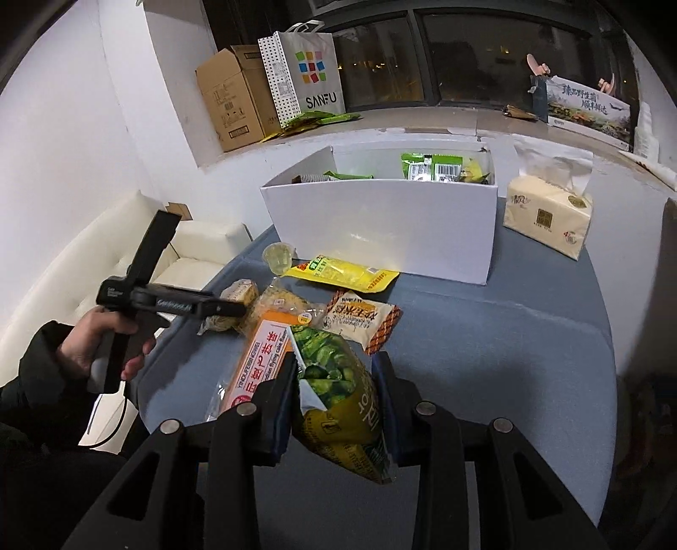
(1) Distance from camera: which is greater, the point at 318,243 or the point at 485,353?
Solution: point at 318,243
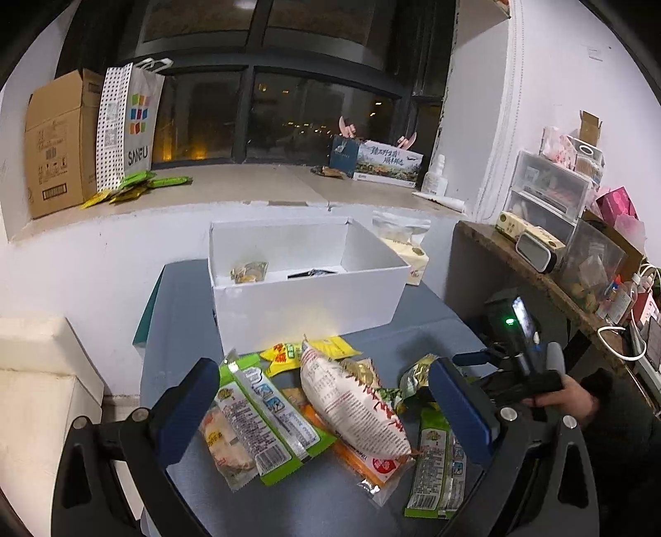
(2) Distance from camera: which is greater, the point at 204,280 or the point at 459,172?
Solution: point at 459,172
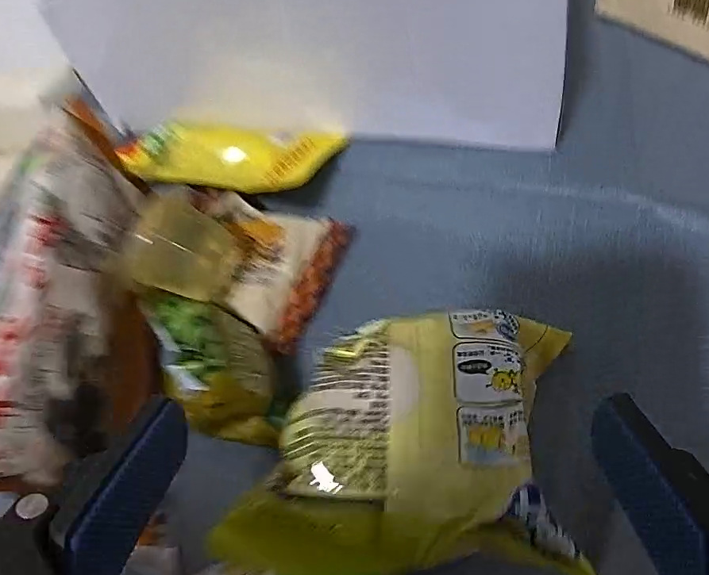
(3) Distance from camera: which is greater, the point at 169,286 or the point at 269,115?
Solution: point at 269,115
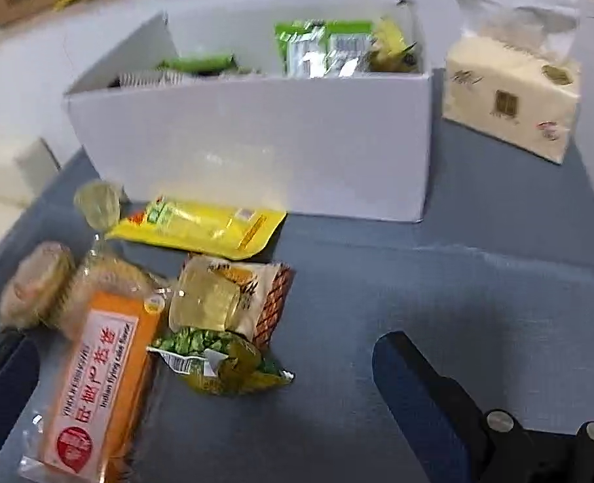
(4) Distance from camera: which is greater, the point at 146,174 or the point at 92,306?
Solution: point at 146,174
